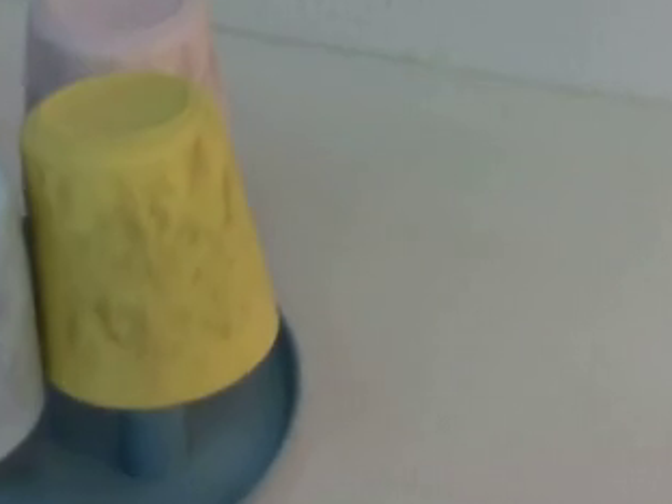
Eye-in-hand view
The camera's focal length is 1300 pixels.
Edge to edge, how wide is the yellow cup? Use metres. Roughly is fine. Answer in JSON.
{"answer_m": 0.07}
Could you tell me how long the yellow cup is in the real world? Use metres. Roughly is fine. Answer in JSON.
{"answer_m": 0.10}
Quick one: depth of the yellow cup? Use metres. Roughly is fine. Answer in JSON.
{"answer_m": 0.38}
